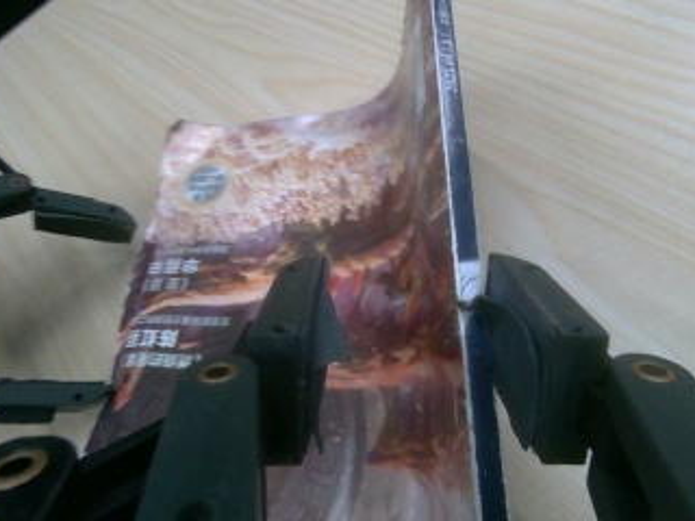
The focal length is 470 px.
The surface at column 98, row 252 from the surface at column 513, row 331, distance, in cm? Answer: 22.6 cm.
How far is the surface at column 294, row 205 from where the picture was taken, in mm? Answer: 209 mm.
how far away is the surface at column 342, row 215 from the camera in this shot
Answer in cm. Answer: 19.7 cm.
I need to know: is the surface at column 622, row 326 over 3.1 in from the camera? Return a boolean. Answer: True
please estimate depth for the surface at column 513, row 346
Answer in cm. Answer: 8.2 cm.
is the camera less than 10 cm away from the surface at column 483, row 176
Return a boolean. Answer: False
